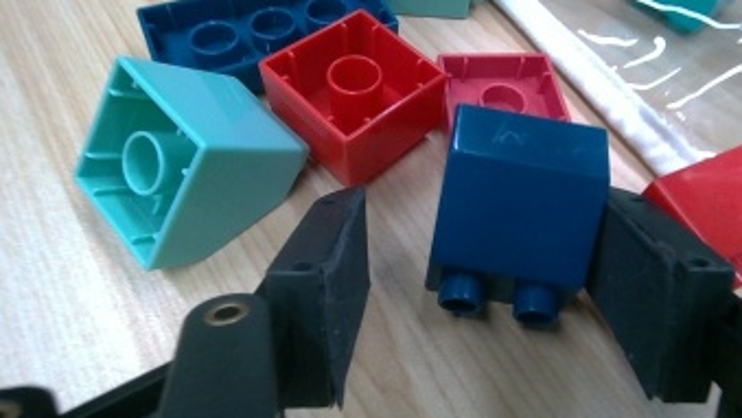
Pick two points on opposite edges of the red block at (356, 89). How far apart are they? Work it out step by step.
Physical span ≈ 3.6 cm
Endpoints: (314, 36), (405, 151)
Span in the image = √((405 - 314)² + (151 - 36)²) = 147 px
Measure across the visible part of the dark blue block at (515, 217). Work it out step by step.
Physical span ≈ 2.9 cm
Endpoints: (438, 203), (597, 233)
Span in the image = √((597 - 438)² + (233 - 203)²) = 162 px
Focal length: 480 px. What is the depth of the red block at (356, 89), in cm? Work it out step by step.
Distance from the camera = focal length · physical span / span in the image = 480 · 3.6 / 147 = 11.8 cm
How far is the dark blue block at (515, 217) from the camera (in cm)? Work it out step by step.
Distance from the camera = focal length · physical span / span in the image = 480 · 2.9 / 162 = 8.6 cm
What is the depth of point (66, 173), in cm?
11.4
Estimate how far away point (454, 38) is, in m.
0.155
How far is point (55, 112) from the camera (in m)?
0.123
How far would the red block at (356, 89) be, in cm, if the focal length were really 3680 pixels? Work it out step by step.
Distance from the camera = focal length · physical span / span in the image = 3680 · 3.6 / 147 = 90.1 cm
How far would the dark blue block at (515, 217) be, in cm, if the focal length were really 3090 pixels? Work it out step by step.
Distance from the camera = focal length · physical span / span in the image = 3090 · 2.9 / 162 = 55.3 cm
